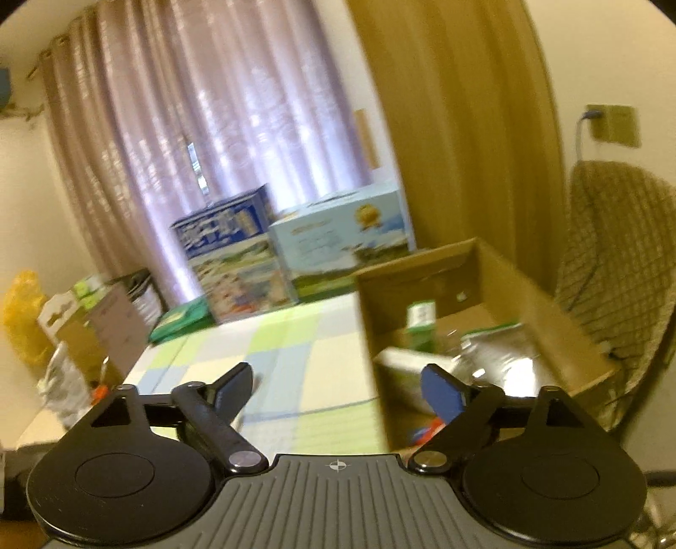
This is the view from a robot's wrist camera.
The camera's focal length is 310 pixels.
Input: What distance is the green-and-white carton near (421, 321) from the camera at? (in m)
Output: 0.36
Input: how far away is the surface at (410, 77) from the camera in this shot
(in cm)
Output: 60
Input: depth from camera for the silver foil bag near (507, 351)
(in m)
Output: 0.35
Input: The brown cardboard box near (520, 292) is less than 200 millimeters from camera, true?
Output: no
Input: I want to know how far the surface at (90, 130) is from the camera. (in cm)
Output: 126
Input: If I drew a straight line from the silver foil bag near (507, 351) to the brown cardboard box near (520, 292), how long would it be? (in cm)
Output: 8
